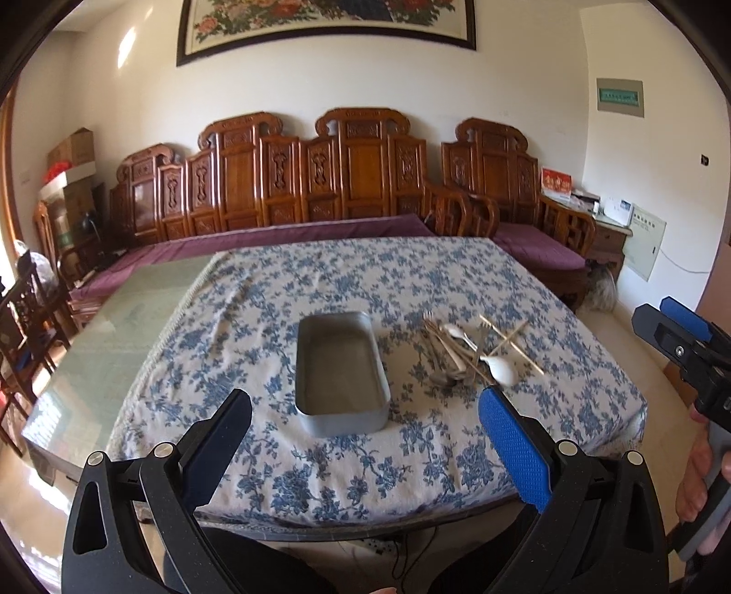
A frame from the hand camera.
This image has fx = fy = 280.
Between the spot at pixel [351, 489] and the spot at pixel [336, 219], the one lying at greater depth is the spot at pixel [336, 219].
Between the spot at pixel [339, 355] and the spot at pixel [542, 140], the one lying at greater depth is the spot at pixel [542, 140].
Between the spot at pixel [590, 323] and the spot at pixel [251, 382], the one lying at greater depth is the spot at pixel [590, 323].
